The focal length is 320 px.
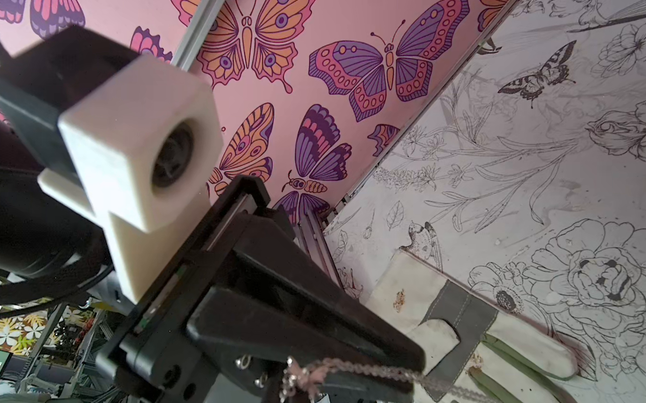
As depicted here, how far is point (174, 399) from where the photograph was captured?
0.116 meters

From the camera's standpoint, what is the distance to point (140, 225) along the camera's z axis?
2.98 inches

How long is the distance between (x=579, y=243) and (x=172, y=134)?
401 mm

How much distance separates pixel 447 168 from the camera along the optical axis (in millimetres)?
516

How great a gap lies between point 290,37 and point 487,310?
48.3 cm

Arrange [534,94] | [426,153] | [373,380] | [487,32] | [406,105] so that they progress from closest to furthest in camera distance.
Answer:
[373,380] < [534,94] < [426,153] < [487,32] < [406,105]

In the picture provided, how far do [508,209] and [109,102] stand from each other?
0.443m

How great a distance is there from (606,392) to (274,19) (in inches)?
23.20

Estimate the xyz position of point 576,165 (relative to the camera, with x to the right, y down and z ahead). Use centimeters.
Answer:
(27.0, -3.5, 38.7)

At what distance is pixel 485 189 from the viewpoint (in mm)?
454

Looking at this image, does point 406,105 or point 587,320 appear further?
point 406,105

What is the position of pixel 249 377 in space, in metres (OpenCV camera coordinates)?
(-0.032, 0.071, 0.133)

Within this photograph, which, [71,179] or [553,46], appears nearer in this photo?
[71,179]

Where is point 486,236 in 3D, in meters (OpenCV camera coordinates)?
(0.197, 0.041, 0.425)

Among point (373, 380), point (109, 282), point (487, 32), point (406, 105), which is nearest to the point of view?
point (373, 380)

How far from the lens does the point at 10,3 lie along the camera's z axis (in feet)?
1.417

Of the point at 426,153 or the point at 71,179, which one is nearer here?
the point at 71,179

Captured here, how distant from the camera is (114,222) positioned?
83 mm

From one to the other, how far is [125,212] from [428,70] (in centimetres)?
68.3

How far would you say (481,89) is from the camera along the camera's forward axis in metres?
0.537

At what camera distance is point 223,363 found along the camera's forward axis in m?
0.123

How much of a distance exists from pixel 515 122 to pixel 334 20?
32.2 centimetres

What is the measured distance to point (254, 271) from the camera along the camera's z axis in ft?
0.429
